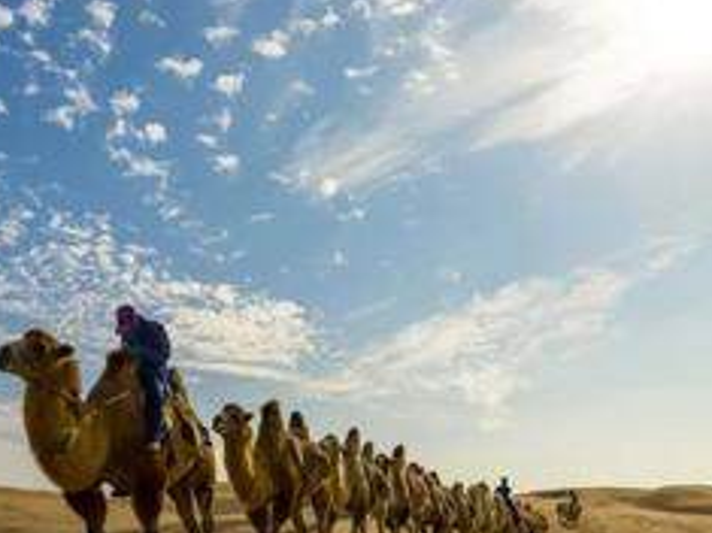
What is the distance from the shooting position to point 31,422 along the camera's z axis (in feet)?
27.9

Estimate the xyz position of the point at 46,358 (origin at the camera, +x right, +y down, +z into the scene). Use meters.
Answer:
(-2.69, 0.82, 8.47)

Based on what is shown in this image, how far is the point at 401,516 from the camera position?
20.2 meters

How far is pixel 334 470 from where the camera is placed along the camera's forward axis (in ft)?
52.4

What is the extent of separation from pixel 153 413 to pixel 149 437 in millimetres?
240

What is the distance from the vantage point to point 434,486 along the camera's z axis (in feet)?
77.1

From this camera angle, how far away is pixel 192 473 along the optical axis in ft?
37.9

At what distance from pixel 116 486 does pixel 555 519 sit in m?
39.4

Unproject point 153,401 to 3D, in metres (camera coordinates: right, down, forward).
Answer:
(-2.02, 1.36, 9.71)

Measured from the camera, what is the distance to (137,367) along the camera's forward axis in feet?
32.0

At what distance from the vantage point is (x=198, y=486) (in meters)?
11.8

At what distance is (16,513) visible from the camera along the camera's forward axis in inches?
1651

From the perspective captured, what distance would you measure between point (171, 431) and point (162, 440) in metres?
0.51

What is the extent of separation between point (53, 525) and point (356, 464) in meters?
25.9

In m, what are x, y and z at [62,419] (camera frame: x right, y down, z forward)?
(-2.61, 1.37, 8.62)

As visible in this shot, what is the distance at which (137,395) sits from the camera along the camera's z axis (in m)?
9.73
